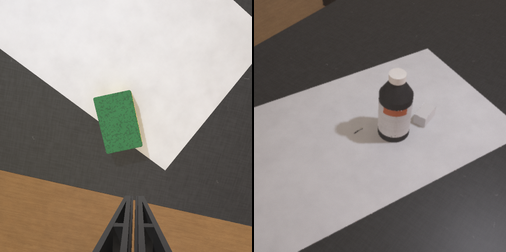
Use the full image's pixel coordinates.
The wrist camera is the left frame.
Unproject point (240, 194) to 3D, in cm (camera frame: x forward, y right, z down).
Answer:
(38.8, 24.4, 14.6)

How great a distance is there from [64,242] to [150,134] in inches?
59.19

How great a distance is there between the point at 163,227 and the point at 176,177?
125.1 centimetres

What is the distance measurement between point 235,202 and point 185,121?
0.210 meters

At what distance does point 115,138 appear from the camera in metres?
0.351

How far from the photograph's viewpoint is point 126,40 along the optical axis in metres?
0.356

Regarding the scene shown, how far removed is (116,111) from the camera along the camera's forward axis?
1.127 ft

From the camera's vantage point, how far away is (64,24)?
35.8 centimetres

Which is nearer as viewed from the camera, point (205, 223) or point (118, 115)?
point (118, 115)

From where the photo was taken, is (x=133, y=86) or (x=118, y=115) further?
(x=133, y=86)

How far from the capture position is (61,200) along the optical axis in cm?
144.3

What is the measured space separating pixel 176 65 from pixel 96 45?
15.4cm

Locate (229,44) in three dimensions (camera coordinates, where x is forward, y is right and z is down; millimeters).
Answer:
(346, 196, -155)

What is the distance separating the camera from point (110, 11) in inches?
13.80

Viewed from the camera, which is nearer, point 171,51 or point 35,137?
point 171,51

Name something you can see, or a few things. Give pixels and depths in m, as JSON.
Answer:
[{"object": "sponge", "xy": [118, 122], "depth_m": 0.346}]

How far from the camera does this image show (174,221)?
1424 mm

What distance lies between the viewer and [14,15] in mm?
361
